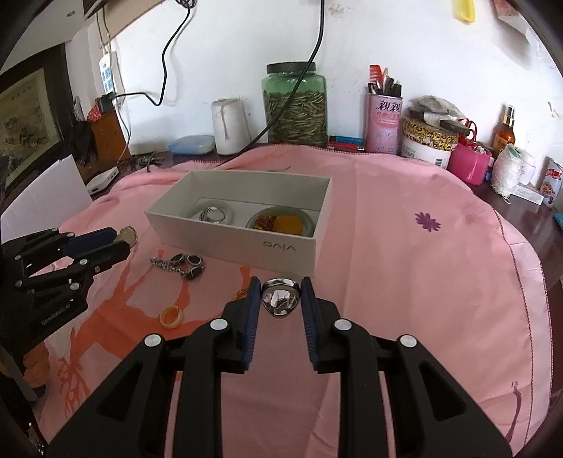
How far back from the lens is the surface at (449, 216)? Reply in plain English.
=> I'd estimate 0.215 m.
What's the distance to the surface at (359, 399) from the camera position? Reply in plain English.
=> The depth is 0.041 m.
Compute the depth of the surface at (295, 170) in camera coordinates. Reply in plain English.
=> It's 0.331 m away.
